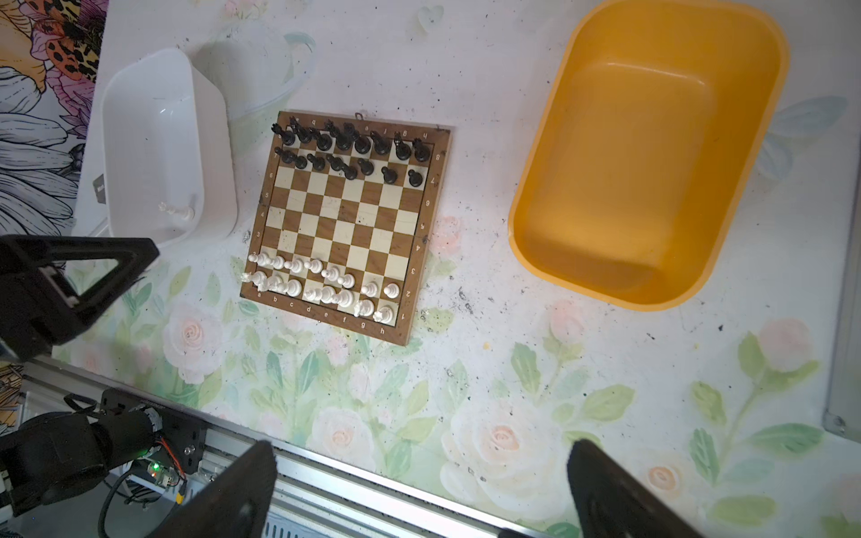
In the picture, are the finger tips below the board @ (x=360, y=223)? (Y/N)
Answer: Y
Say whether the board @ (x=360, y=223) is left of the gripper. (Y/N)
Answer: Y
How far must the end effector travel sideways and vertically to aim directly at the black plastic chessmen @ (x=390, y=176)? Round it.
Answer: left: 3 cm / up: 3 cm
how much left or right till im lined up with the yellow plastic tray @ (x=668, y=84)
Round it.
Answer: right: 25 cm
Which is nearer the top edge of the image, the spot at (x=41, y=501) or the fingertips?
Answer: the fingertips
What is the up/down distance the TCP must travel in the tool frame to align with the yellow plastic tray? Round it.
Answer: up: 12 cm
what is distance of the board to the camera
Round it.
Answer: 37 cm
